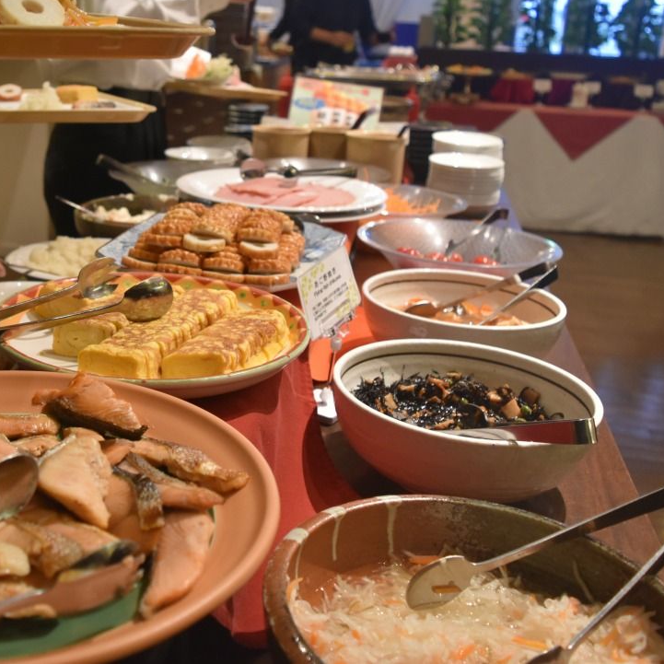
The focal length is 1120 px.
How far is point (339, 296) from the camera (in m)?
1.308
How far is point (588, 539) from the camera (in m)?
0.823
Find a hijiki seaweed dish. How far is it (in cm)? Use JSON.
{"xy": [452, 402], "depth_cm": 104.3}
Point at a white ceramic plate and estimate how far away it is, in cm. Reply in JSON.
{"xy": [193, 386], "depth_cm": 100.8}
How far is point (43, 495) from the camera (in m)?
0.759
